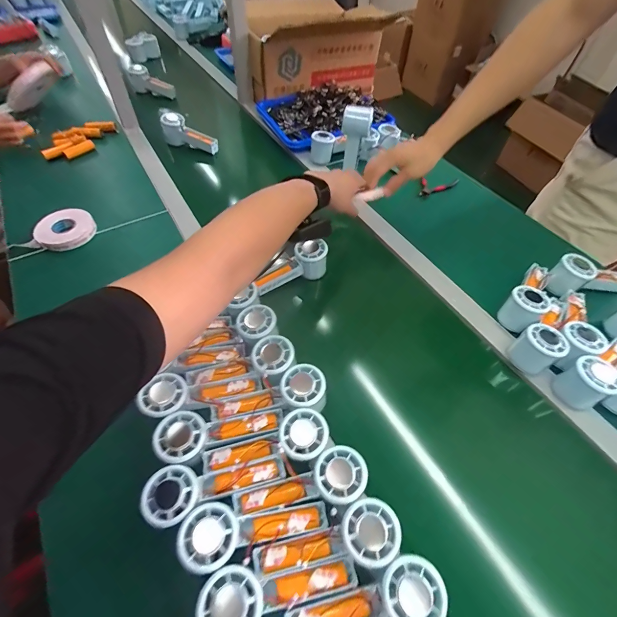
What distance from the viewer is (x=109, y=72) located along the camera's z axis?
30.05 inches

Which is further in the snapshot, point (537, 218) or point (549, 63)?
point (537, 218)

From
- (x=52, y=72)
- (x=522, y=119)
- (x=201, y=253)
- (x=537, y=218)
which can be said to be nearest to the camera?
(x=201, y=253)

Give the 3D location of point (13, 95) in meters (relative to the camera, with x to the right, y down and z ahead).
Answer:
(-0.761, -0.550, 0.851)

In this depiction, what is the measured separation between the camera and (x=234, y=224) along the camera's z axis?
0.312 meters

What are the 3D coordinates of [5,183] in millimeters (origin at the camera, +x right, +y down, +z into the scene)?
(-841, -348, 916)

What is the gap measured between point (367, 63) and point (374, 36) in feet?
0.224

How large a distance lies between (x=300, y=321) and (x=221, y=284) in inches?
18.37

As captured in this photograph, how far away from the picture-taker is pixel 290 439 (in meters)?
0.383

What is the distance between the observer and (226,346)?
1.561 feet

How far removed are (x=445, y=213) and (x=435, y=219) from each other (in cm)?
2.9

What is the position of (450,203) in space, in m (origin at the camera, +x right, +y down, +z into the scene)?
(0.337, -0.248, 0.779)

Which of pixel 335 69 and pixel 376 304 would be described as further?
pixel 335 69

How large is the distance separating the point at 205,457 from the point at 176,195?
0.749 meters

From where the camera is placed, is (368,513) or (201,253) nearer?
(201,253)

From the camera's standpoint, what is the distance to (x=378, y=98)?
2.356 meters

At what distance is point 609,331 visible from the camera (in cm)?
54.2

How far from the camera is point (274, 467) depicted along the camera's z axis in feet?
1.254

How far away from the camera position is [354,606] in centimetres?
32.0

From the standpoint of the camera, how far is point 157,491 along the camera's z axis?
350mm

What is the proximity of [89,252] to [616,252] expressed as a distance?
3.545ft

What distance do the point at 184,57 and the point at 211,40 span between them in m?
0.199

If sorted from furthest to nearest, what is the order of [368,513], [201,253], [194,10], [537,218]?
[194,10]
[537,218]
[368,513]
[201,253]
